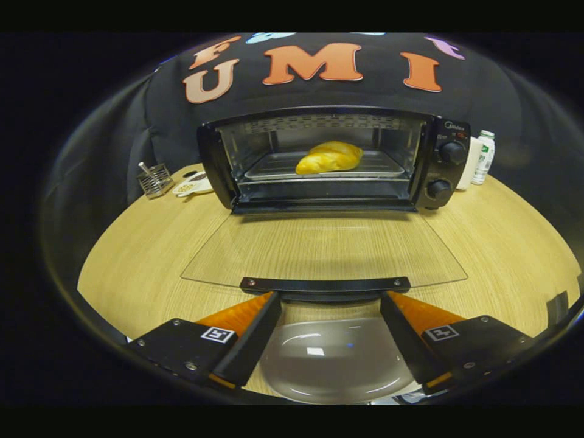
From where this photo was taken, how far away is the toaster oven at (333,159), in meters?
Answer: 0.266 m.
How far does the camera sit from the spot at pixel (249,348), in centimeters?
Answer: 8.2 cm.
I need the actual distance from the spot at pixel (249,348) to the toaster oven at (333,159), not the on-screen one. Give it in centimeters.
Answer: 26.6 cm.
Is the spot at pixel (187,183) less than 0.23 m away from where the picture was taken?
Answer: No.
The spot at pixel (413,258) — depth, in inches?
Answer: 8.3 in.
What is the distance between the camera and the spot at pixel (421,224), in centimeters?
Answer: 26.1 cm.
